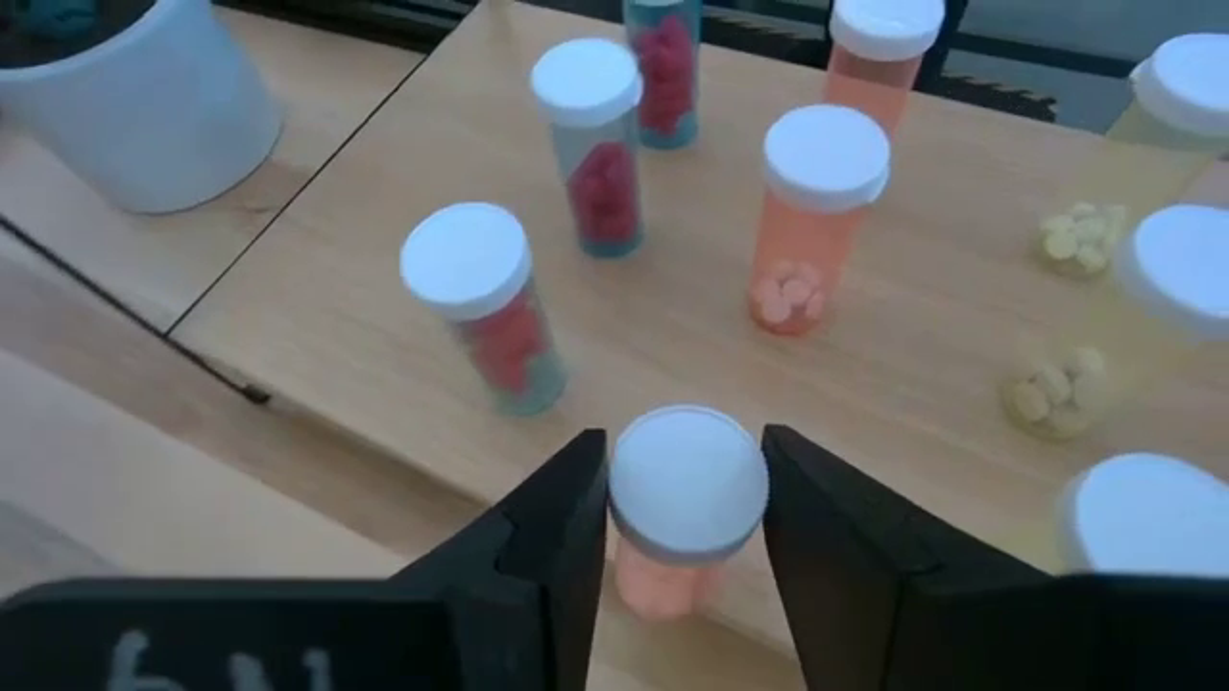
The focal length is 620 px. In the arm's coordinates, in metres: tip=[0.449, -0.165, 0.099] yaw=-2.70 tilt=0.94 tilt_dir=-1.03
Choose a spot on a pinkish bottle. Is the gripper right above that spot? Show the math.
Pinkish bottle: at (676, 509)
Going straight down, the gripper lands at: (684, 454)
Gap right in the picture: about -0.001 m
Gap up in the picture: about -0.016 m
Picture right, in the arm's axes = (cos(yaw), sin(yaw)) = (cos(-2.70), sin(-2.70)) = (-0.904, -0.427)
Picture up, in the arm's axes = (-sin(yaw), cos(yaw)) = (0.427, -0.904)
Move = gap right * picture right + gap up * picture up = -0.001 * (-0.904, -0.427) + (-0.016) * (0.427, -0.904) = (-0.006, 0.015) m
Target = tip + move = (0.449, -0.165) + (-0.006, 0.015) = (0.443, -0.150) m
Distance to move = sqrt((-0.006)^2 + 0.015^2) = 0.016 m
Lined up (within 0.02 m)? 0.016 < 0.02, so yes
